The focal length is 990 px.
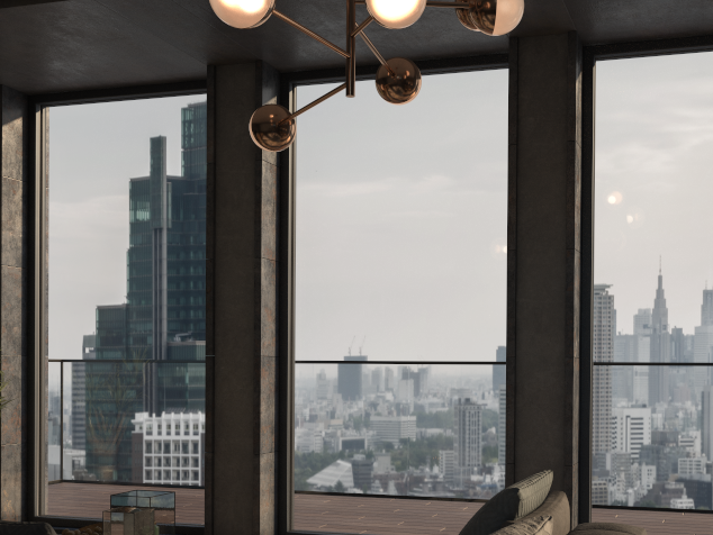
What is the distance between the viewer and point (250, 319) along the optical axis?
6176 millimetres

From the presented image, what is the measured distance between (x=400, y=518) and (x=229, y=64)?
9.84 feet

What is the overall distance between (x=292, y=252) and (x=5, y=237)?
201 cm

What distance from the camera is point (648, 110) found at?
570cm

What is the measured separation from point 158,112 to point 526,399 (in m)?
3.17

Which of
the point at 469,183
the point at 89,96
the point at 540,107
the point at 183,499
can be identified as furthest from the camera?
the point at 89,96

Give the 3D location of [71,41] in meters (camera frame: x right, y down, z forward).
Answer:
(-1.63, -1.29, 6.03)

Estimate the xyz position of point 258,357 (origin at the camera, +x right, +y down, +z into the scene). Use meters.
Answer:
(-0.60, 0.56, 6.10)

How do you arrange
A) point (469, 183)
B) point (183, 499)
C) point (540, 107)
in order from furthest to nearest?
point (183, 499) > point (469, 183) > point (540, 107)

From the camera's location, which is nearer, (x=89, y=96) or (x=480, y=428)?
(x=480, y=428)

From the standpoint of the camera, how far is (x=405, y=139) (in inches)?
245

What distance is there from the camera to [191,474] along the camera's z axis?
652 cm

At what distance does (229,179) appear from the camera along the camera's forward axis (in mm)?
6317

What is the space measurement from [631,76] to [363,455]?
2.75 metres

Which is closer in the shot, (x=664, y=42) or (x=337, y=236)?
(x=664, y=42)

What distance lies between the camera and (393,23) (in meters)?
3.08

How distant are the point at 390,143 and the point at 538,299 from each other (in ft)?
4.66

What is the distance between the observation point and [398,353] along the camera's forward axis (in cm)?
609

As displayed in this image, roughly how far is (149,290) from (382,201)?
173 centimetres

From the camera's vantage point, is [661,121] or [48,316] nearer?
[661,121]

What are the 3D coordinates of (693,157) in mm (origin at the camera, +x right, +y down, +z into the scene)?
(1895, -617, 5577)

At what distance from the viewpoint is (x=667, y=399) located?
18.0 ft

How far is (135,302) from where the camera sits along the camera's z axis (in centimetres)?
680
